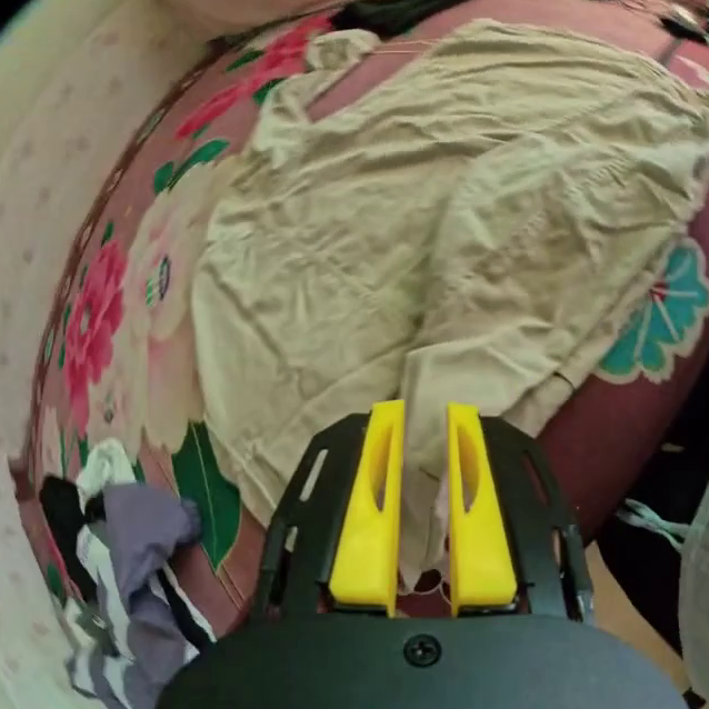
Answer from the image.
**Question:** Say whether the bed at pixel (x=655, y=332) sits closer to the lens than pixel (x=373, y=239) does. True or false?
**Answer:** true

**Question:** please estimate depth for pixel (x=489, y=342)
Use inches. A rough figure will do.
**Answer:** 9in

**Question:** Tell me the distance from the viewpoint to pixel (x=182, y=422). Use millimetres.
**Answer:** 450mm

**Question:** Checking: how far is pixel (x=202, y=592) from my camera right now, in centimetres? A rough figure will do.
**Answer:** 38cm

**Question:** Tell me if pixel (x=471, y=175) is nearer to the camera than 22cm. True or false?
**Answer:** false

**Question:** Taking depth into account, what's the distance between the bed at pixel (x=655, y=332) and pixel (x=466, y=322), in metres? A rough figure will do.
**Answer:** 0.18m

